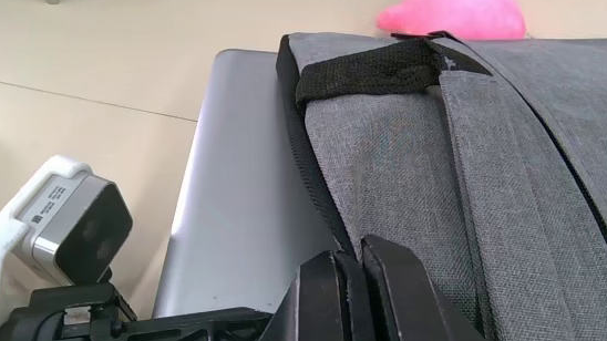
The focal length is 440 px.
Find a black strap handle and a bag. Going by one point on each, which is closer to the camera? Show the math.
Black strap handle: pixel (370, 69), depth ≈ 15.1 cm
Bag: pixel (510, 212), depth ≈ 10.0 cm
Compare the depths: 10.0 < 15.1
Closer: bag
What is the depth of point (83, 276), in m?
0.15
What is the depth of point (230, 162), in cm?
20.4
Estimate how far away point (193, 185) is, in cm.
19.9
